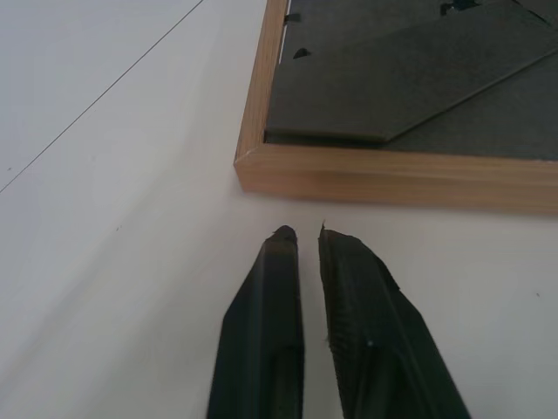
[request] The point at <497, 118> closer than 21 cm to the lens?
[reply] Yes.
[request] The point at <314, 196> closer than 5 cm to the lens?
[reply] No.
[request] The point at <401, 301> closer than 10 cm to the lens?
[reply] Yes.
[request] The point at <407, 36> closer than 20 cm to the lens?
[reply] Yes.
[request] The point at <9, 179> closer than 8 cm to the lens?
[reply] No.
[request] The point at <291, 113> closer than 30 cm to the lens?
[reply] Yes.
